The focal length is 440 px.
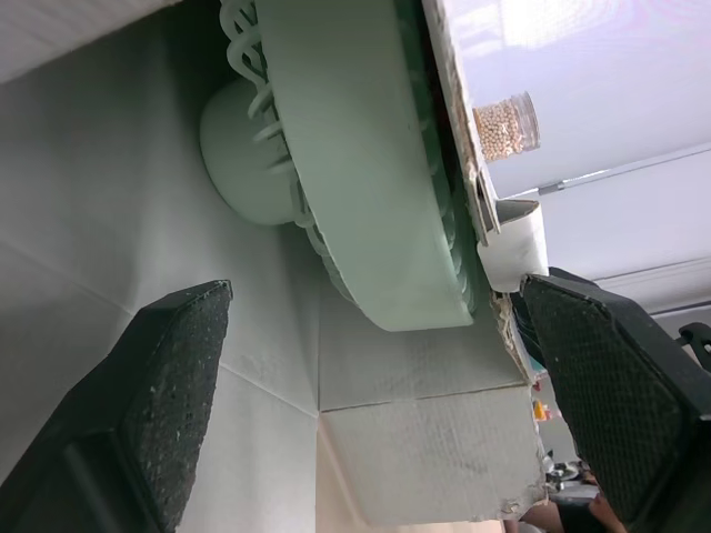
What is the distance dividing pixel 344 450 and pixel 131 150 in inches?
6.21

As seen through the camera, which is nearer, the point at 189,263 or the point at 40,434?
the point at 40,434

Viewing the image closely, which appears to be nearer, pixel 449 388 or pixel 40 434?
pixel 40 434

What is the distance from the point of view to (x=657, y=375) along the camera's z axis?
6.1 cm

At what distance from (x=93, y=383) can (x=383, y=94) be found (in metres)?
0.066

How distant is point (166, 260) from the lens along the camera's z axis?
118 millimetres

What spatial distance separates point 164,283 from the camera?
115 millimetres

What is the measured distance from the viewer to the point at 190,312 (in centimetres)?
7.9

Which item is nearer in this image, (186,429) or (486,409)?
(186,429)

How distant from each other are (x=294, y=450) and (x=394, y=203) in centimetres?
11.7

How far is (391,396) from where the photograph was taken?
192 mm

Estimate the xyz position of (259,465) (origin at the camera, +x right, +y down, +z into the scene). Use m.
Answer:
(-0.031, 0.063, 0.139)

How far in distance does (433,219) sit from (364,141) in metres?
0.022

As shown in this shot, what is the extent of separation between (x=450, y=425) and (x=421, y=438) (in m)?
0.015

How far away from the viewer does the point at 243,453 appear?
0.431 feet

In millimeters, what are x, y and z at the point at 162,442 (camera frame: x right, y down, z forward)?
(-28, 26, 64)

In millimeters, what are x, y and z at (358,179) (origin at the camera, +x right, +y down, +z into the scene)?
(0, -18, 89)

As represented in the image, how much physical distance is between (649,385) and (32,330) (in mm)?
104

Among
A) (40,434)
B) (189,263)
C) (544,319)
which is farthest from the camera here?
(189,263)

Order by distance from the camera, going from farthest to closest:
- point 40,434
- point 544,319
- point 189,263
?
1. point 189,263
2. point 544,319
3. point 40,434

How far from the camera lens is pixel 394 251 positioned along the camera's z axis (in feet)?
0.324

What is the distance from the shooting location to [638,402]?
0.211 ft

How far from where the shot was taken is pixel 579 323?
0.077 metres
